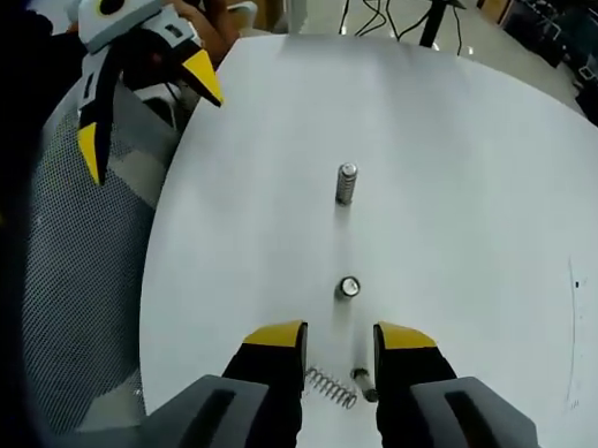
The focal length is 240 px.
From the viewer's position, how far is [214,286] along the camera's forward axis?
224mm

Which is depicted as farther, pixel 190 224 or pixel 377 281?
pixel 190 224

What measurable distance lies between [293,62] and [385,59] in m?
0.16

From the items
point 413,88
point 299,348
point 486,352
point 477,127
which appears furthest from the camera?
point 413,88

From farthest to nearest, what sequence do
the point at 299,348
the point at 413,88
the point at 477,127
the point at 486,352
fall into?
the point at 413,88 > the point at 477,127 > the point at 486,352 > the point at 299,348

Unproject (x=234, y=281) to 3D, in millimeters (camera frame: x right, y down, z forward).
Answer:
(-63, 55, 224)

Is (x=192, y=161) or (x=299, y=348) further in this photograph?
(x=192, y=161)

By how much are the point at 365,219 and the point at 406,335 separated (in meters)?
0.16

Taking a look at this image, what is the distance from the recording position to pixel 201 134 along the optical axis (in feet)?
0.97

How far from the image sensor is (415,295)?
0.20 meters

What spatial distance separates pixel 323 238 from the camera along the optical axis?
0.23 meters

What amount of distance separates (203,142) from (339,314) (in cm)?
26.0

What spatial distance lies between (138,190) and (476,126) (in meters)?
0.47

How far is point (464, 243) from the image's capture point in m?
0.22

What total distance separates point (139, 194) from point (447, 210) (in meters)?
0.36

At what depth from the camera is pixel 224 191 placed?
0.850 ft

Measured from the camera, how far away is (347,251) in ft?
0.74

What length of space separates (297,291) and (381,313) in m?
0.08

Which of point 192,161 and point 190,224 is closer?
point 190,224

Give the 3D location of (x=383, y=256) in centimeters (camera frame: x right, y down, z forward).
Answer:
(7.9, 3.1, 22.1)

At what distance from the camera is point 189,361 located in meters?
0.20

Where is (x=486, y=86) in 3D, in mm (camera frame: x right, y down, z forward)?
(350, -269, 309)

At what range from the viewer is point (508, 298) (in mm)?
188
